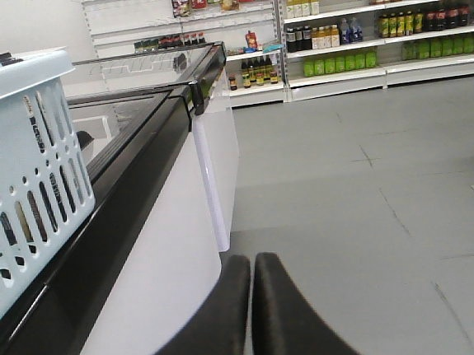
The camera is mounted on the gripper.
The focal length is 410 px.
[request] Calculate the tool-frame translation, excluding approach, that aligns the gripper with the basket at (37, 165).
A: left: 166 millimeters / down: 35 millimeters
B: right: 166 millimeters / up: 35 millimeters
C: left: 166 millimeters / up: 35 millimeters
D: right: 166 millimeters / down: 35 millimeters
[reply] A
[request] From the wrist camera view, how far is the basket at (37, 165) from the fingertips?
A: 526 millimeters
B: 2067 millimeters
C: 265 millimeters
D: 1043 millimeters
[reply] C
